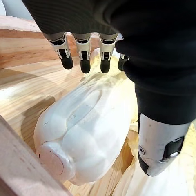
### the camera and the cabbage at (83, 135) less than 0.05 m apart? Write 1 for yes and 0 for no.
0

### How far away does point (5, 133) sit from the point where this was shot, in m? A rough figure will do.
0.06 m

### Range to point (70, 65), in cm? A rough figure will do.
18 cm

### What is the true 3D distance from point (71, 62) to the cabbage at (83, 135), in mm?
115 mm

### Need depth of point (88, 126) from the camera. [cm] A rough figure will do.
11 cm

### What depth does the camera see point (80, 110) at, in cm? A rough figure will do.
11 cm

